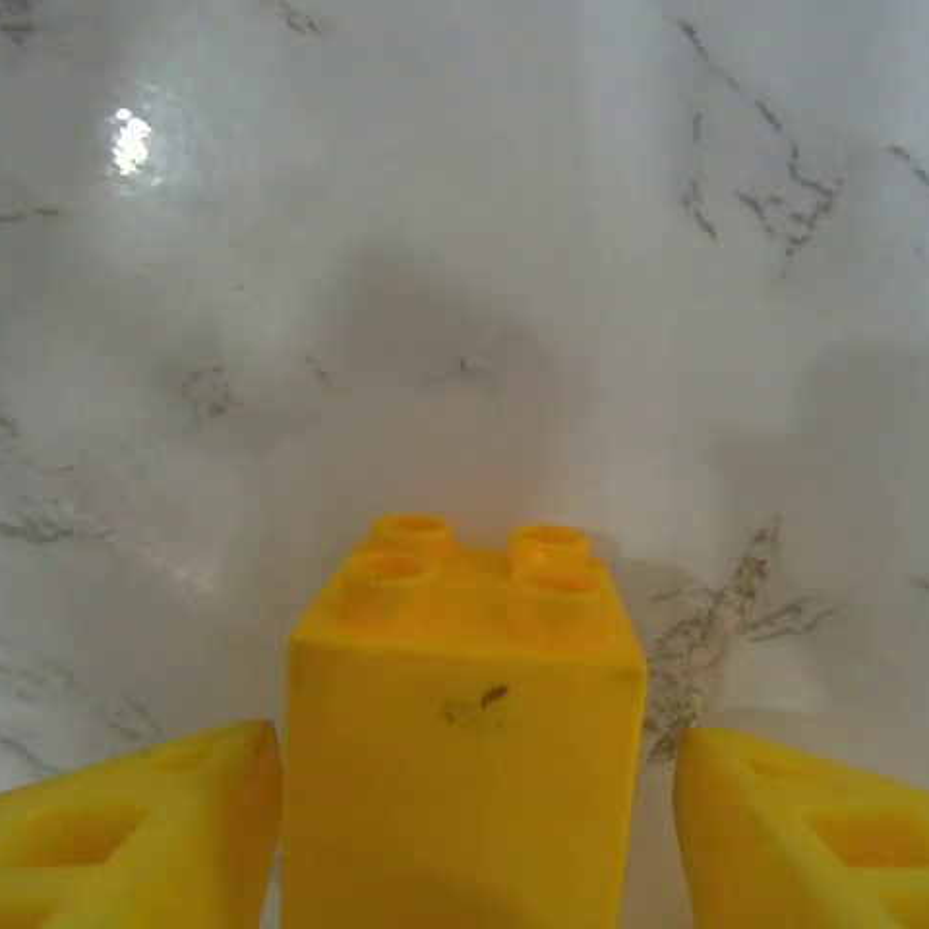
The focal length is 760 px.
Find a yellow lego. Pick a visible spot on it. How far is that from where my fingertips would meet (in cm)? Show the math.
Where the fingertips would meet: at (480, 764), depth: about 9.3 cm
Yellow lego: at (465, 682), depth: about 6.5 cm
Forward = object depth - fingertip depth = 6.5 - 9.3 = -2.8 cm
Right of the fingertips: about -0.1 cm
Down from the fingertips: about -1.8 cm
Total distance = sqrt(forward^2 + right^2 + down^2) = sqrt((-2.8)^2 + (-0.1)^2 + (-1.8)^2) = 3.3 cm
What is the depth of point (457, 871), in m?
0.07
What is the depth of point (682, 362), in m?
0.09
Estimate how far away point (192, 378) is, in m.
0.09
